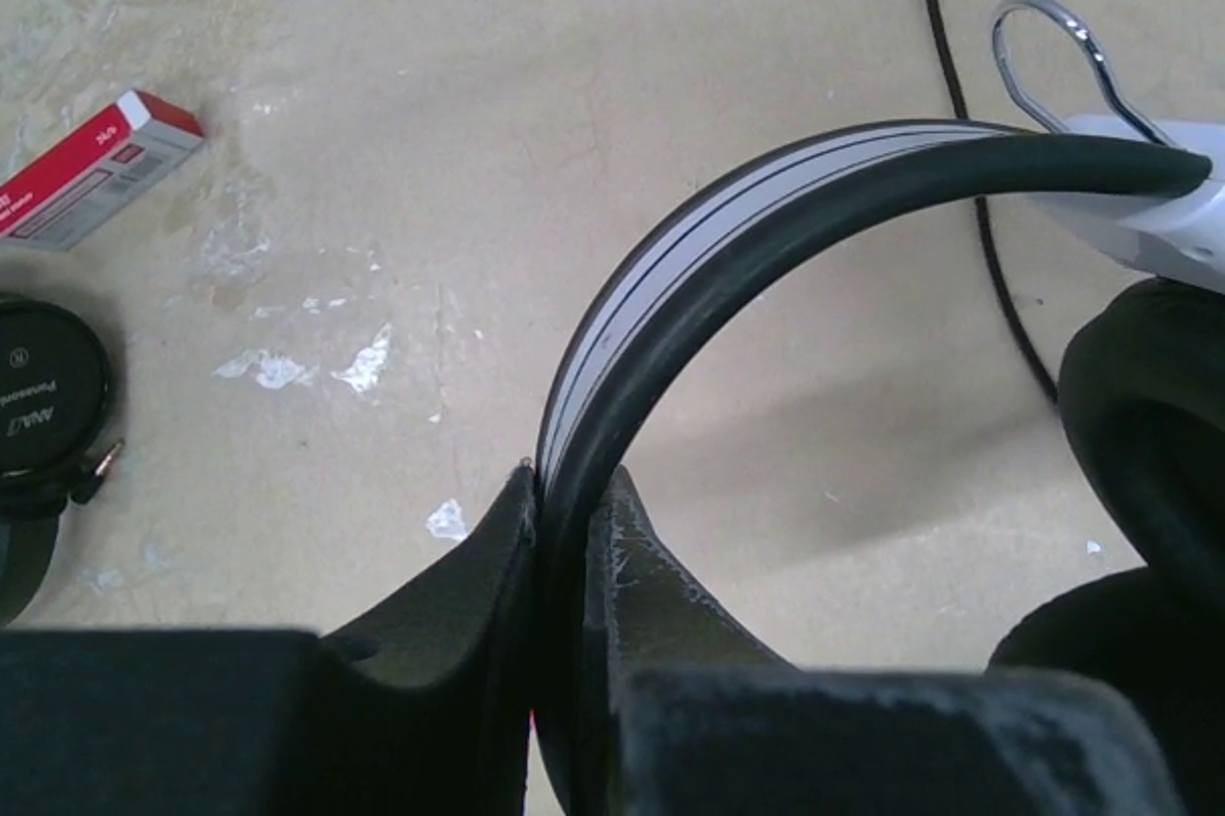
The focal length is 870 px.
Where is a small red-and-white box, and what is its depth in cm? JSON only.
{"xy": [87, 166], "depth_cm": 30.7}
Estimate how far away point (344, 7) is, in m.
0.34
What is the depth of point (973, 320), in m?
0.34
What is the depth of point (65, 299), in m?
0.35
